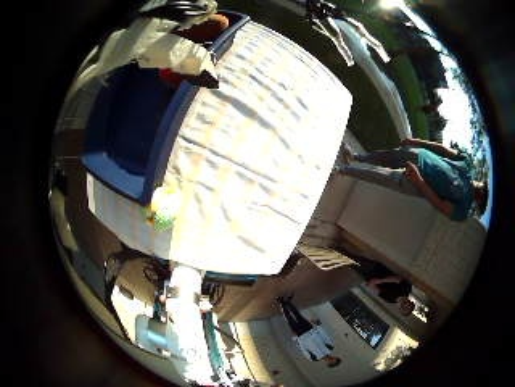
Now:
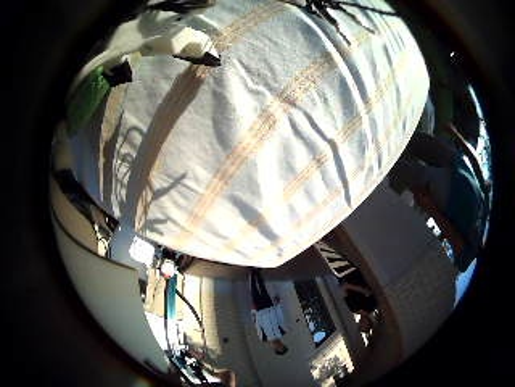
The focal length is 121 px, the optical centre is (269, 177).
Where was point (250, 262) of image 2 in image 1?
[257, 271]
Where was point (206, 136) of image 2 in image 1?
[221, 221]
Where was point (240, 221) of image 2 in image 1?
[242, 246]
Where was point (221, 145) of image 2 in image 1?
[227, 222]
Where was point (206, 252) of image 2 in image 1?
[231, 269]
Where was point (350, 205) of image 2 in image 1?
[298, 224]
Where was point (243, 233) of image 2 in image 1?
[245, 252]
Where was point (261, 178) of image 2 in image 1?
[243, 228]
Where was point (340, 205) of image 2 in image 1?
[290, 226]
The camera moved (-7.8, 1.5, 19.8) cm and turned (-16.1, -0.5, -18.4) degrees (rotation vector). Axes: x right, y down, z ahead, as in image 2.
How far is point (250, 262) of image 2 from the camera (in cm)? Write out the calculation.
Same point in image 1: (257, 271)
Lens distortion: too large to triangulate
Depth by eye ≈ 19.8 cm
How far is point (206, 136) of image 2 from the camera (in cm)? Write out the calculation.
Same point in image 1: (221, 221)
Lens distortion: too large to triangulate
Depth by eye ≈ 7.8 cm
